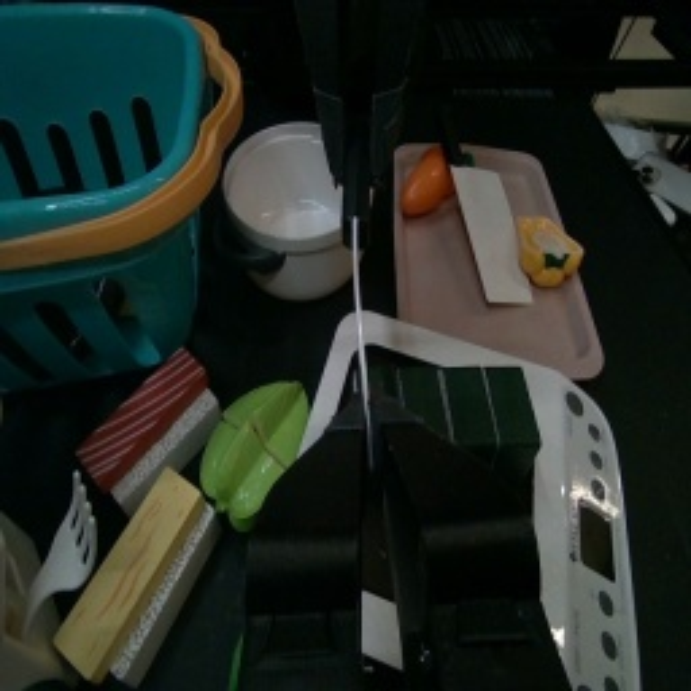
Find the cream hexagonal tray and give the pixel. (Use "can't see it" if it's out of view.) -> can't see it
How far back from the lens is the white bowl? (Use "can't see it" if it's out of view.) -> ~14.1 inches
